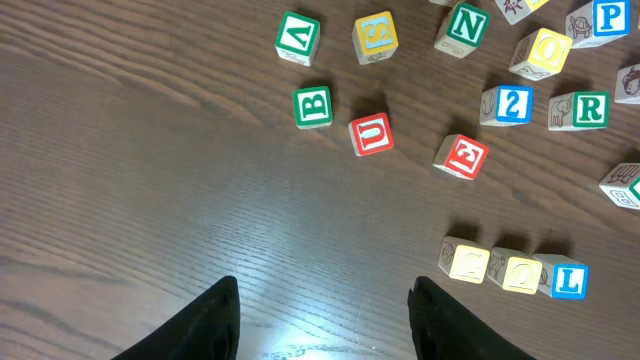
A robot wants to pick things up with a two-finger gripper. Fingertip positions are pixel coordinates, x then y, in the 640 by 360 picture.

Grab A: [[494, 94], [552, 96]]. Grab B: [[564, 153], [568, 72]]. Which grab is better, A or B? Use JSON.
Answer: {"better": "B", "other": "finger_hits_object"}

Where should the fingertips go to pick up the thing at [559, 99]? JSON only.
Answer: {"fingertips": [[526, 121], [611, 99]]}

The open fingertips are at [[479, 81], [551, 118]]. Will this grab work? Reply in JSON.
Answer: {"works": false, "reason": "misses"}

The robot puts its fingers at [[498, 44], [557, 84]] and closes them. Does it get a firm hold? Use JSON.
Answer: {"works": true}

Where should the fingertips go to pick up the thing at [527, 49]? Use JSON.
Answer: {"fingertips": [[495, 38], [567, 78]]}

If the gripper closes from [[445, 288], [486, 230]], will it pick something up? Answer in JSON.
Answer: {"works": true}

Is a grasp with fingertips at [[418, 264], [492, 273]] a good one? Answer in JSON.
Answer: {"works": false, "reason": "blocked"}

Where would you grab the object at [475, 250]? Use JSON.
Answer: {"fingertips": [[456, 287], [468, 224]]}

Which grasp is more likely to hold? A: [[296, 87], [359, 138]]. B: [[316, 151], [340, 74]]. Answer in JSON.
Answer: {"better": "B", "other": "blocked"}

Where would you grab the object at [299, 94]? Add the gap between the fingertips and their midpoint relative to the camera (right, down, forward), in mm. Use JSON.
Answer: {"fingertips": [[284, 112], [342, 108]], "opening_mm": 52, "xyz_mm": [-8, -62, 290]}

